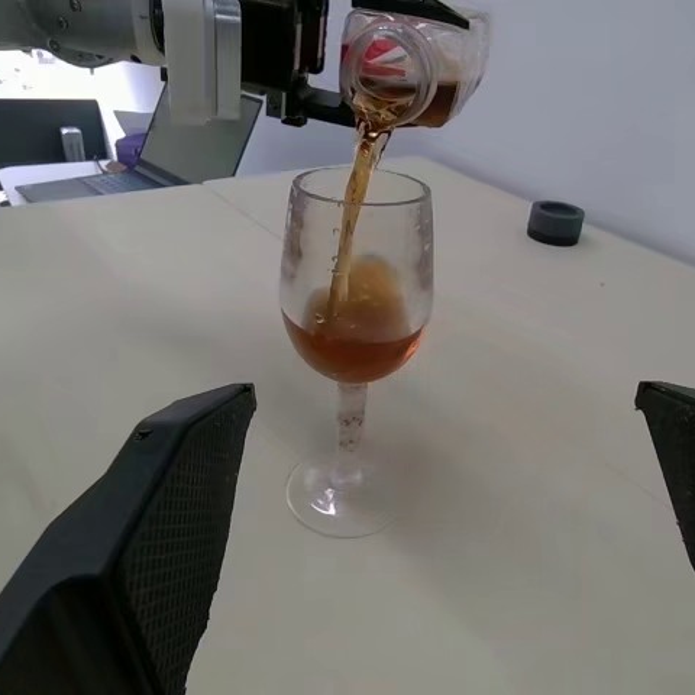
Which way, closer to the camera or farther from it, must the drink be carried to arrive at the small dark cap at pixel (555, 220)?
farther

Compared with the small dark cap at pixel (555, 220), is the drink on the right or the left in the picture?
left

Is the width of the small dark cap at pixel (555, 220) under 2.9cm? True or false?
false

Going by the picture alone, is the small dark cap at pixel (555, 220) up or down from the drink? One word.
up

